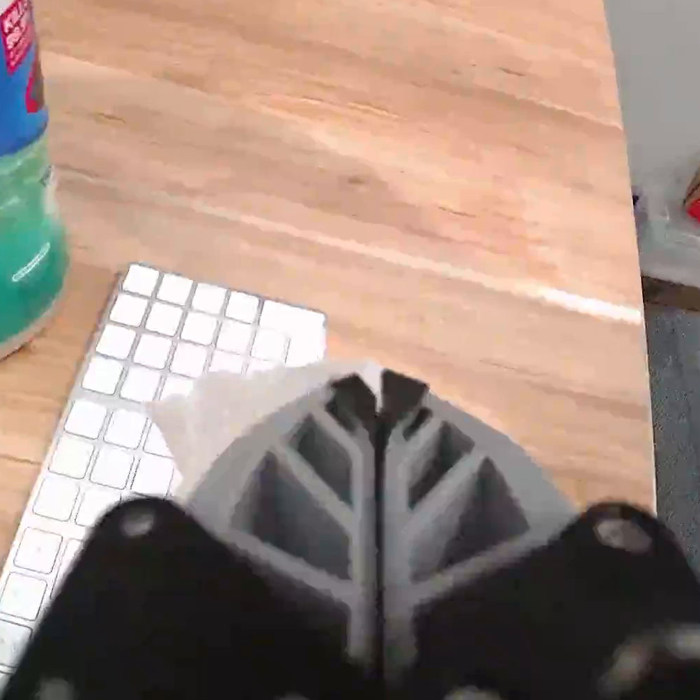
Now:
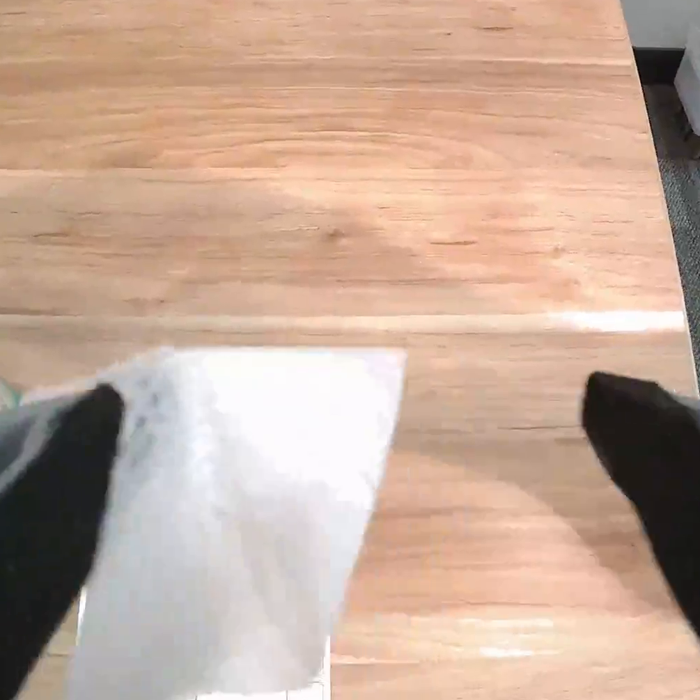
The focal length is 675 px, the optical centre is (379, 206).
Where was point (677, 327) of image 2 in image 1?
[632, 321]
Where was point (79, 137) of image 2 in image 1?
[146, 52]
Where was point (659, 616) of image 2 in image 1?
hidden
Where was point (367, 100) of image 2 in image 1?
[399, 93]
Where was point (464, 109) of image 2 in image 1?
[478, 121]
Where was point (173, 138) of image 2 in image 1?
[229, 75]
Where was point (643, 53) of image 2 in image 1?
hidden
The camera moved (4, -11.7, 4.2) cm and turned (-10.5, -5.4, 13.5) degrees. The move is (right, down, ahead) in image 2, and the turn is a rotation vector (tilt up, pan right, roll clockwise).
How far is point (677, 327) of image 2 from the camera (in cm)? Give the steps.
Match in image 1: (632, 321)
Lens distortion: small
Corrected for the turn = (632, 321) rotated by (10.5, 5.4, -13.5) degrees = (711, 128)
Shift in y = 128 - 327 = -199 px
Pixels from centre = 128 - 206 = -78 px
Depth = (focal length · move down - pixels from centre · move ahead) / shift = (675 · (-11.7) - (-78) · 4.2) / (-199) = (-7897.5 - (-327.6)) / (-199) = -7569.9 / (-199) = 38.0 cm
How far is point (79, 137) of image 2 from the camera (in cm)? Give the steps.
Match in image 1: (146, 52)
Lens distortion: too large to triangulate
Estimated depth ≈ 43.5 cm
